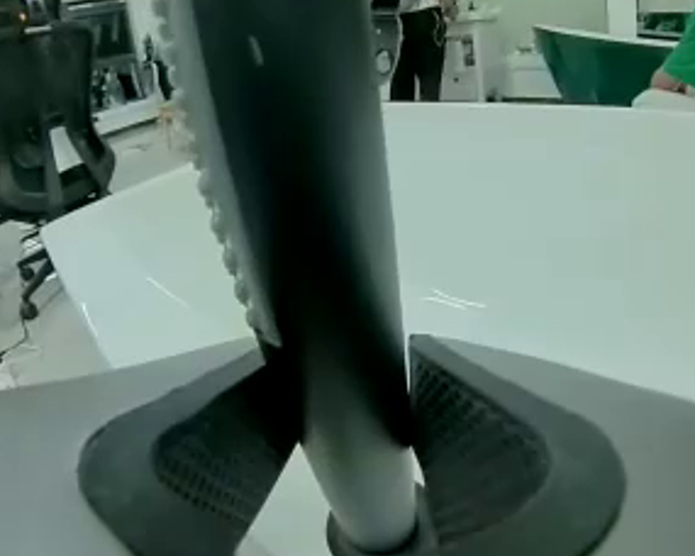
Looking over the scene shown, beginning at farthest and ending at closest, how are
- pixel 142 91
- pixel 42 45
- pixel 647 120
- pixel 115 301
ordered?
pixel 142 91
pixel 42 45
pixel 647 120
pixel 115 301

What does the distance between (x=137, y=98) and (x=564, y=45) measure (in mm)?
5666

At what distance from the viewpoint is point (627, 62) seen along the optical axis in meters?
1.499

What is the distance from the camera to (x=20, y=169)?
3.407 ft

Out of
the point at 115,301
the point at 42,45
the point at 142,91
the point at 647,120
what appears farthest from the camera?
the point at 142,91

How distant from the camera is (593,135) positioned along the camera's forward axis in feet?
1.653

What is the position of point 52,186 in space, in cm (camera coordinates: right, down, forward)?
(-107.8, -26.0, 111.7)

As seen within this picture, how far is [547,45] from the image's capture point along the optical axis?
177.2cm

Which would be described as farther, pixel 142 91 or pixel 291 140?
pixel 142 91

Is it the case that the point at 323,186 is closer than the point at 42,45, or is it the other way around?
the point at 323,186

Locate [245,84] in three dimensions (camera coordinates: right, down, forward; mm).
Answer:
(-16, -28, 49)

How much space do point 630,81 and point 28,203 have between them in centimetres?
297.2

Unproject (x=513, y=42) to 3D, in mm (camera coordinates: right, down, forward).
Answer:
(1432, -1895, 2484)

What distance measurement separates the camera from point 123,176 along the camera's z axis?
9.292 feet

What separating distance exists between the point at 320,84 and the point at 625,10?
10.188 ft

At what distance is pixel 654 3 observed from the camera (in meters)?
1.641

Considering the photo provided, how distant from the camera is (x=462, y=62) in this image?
89.16 inches

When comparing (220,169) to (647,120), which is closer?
(220,169)

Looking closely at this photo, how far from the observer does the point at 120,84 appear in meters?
4.403

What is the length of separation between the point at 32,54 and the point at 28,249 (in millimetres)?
1063

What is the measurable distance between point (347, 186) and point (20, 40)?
147.6 centimetres

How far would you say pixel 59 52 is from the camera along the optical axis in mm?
935

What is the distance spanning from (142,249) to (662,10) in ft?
10.757
